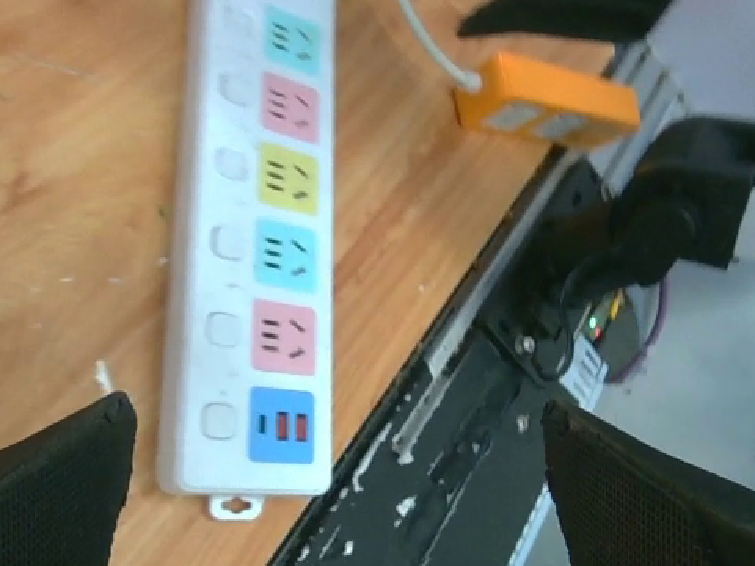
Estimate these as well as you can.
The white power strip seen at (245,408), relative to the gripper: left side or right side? Should be left.
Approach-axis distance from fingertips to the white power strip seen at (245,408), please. Close to 84 mm.
